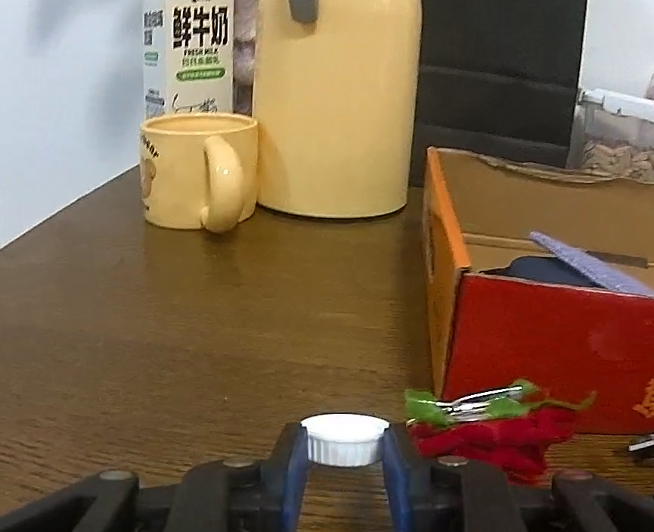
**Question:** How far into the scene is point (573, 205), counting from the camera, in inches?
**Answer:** Point (573, 205) has a depth from the camera of 15.7 inches.

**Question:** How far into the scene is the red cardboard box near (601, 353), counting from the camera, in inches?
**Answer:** The red cardboard box near (601, 353) has a depth from the camera of 7.8 inches.

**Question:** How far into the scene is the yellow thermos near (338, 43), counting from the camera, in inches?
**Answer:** The yellow thermos near (338, 43) has a depth from the camera of 15.8 inches.

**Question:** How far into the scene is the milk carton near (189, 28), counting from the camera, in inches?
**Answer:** The milk carton near (189, 28) has a depth from the camera of 19.2 inches.

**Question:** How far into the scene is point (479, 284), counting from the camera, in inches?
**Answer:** Point (479, 284) has a depth from the camera of 7.7 inches.

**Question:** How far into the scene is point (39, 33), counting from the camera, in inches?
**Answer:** Point (39, 33) has a depth from the camera of 26.7 inches.

